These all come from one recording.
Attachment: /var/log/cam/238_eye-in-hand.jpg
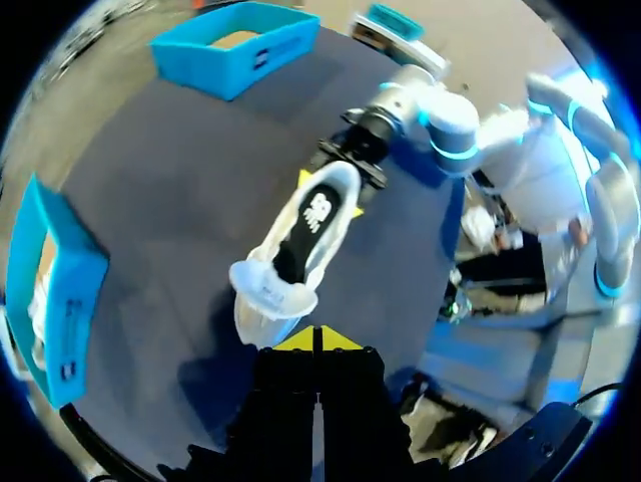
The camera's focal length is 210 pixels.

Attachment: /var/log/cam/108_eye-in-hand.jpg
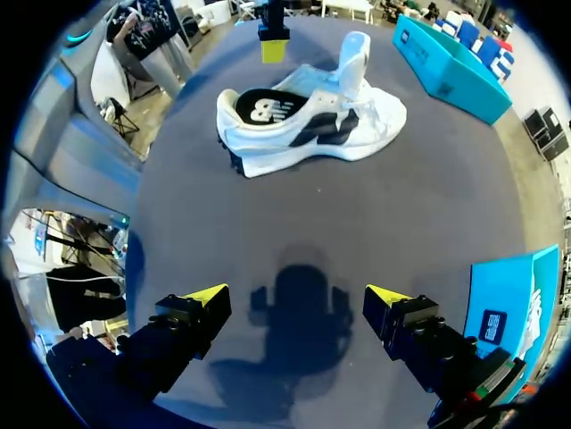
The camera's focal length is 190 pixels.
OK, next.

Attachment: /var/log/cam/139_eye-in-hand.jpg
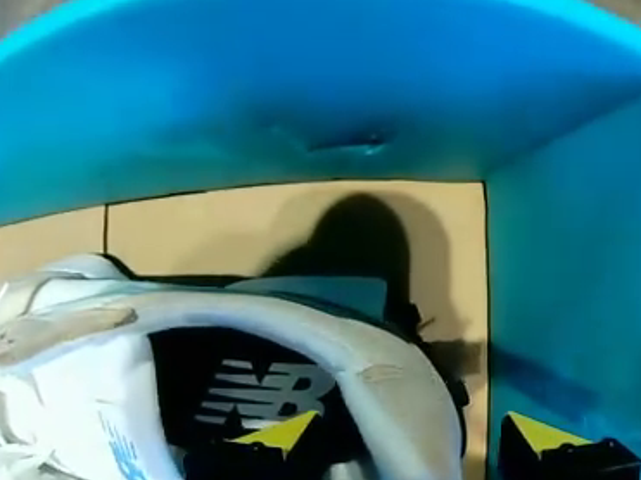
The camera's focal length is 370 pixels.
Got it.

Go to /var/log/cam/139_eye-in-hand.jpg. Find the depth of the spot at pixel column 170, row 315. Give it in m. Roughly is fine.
0.09 m
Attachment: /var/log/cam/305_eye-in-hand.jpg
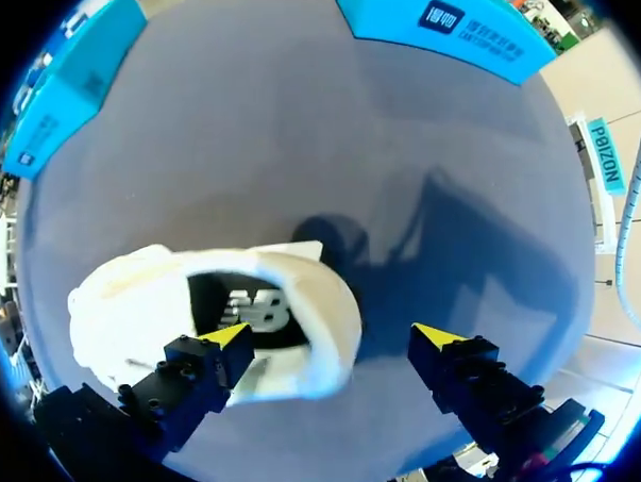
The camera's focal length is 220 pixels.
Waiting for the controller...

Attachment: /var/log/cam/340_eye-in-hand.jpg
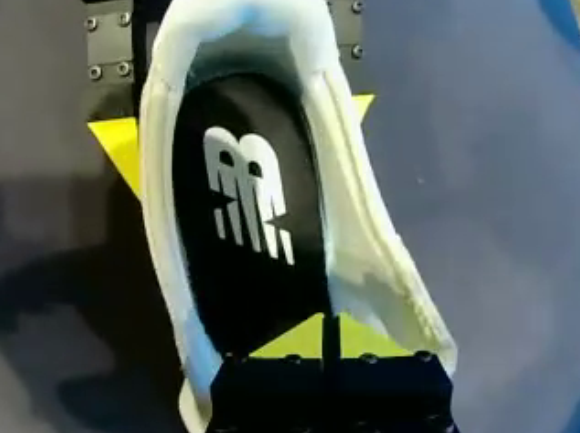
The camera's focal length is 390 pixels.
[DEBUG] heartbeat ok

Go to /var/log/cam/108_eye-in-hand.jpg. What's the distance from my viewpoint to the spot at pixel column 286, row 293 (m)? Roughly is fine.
0.23 m
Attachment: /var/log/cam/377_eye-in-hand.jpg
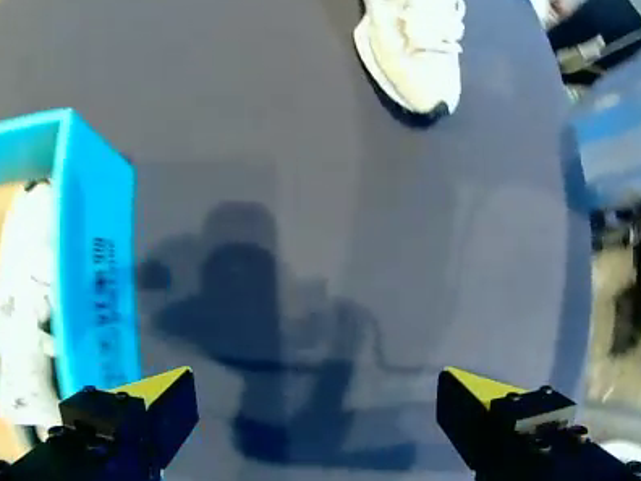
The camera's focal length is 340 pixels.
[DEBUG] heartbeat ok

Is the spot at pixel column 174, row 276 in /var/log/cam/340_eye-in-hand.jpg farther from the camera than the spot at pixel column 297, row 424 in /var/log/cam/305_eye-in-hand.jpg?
No
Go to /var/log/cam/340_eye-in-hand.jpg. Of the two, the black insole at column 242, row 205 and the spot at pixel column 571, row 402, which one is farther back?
The spot at pixel column 571, row 402
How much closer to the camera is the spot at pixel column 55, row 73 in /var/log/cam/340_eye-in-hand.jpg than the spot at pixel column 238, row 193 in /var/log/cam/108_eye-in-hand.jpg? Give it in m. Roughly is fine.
0.09 m
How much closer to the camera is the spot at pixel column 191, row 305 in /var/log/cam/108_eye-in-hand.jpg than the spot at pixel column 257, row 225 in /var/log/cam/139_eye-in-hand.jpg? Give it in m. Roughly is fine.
0.11 m
